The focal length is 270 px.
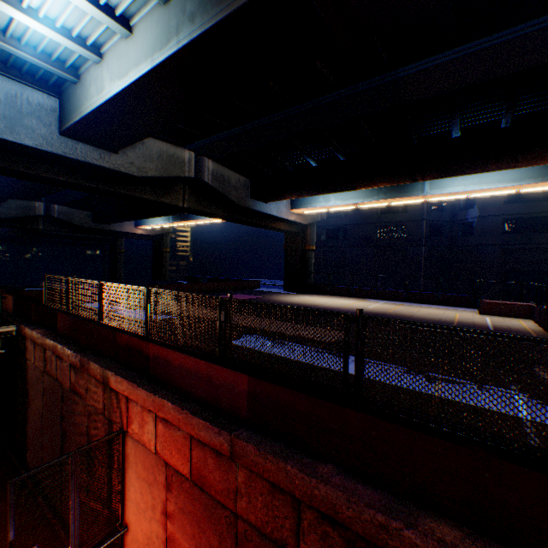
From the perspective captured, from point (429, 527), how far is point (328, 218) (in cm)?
3802

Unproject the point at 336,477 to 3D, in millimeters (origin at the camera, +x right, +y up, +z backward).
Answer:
(822, -2656, -3578)

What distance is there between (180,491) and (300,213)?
74.3 feet

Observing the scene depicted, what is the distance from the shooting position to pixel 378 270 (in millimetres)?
34875

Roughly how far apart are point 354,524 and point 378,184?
52.1ft

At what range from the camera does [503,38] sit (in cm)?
888

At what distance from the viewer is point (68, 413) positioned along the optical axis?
9.04 metres

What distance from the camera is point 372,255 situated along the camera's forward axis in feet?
116

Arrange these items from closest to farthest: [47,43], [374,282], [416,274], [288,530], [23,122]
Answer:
[288,530] → [47,43] → [23,122] → [416,274] → [374,282]

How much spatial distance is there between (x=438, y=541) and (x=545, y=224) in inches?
1376

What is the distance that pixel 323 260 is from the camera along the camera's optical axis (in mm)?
39625

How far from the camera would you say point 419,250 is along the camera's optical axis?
105ft

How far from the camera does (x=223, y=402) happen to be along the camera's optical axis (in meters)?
5.05

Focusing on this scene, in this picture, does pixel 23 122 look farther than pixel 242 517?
Yes

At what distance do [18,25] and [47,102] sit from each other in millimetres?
2931

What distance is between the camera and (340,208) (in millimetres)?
22516

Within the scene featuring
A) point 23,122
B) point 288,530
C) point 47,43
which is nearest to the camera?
point 288,530

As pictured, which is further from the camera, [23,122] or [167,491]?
[23,122]

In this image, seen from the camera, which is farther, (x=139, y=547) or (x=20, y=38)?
(x=20, y=38)

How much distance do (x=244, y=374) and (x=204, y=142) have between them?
16498 millimetres

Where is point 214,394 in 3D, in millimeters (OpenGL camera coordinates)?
(-1129, -2283, -5199)

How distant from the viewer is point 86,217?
34.2 m

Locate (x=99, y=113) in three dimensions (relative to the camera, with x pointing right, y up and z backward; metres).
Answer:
(-5.76, 5.31, -9.06)
